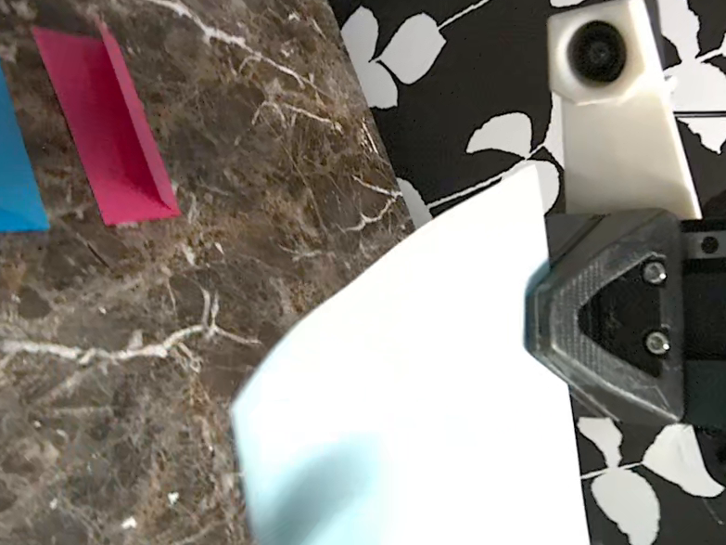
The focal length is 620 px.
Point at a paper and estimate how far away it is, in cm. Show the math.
Position in the image: (88, 70)
Opposite edges: (75, 35), (144, 220)
Apparent size = sqrt((144 - 75)^2 + (220 - 35)^2) = 197 px
Real size ≈ 11.9 cm
Distance = focal length * real size / apparent size = 620 * 11.9 / 197 = 37.5 cm
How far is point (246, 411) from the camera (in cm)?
7.5
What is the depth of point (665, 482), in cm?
79.8
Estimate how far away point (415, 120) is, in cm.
86.7
